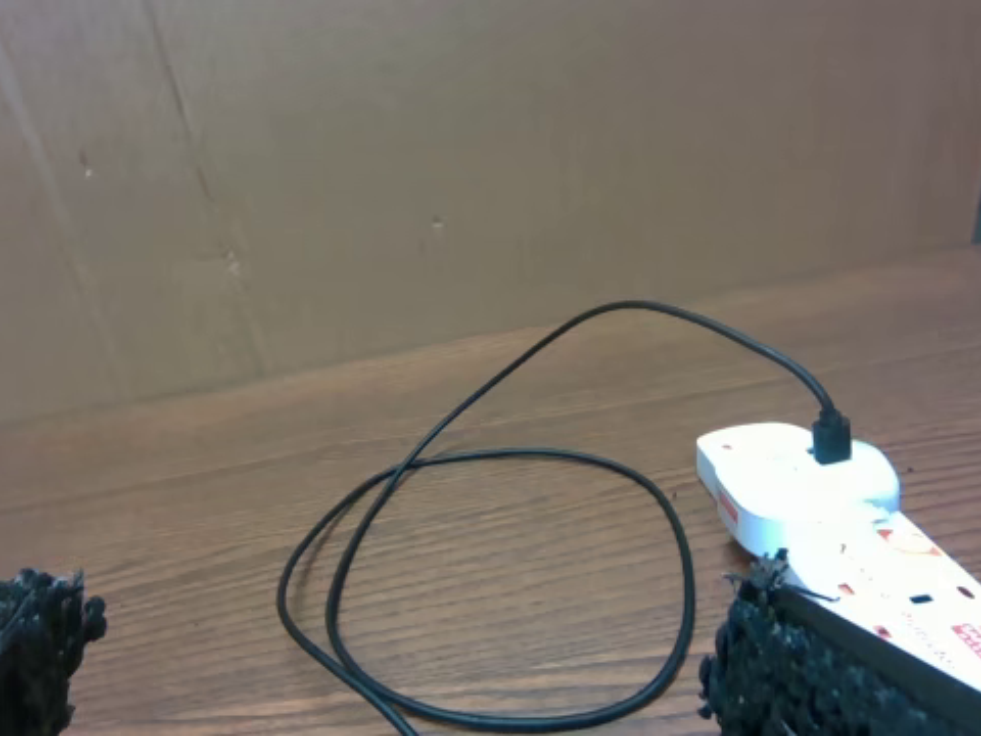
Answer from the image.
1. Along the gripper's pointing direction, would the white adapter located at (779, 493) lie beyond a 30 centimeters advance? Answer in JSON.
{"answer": false}
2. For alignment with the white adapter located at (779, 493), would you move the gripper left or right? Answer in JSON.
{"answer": "right"}
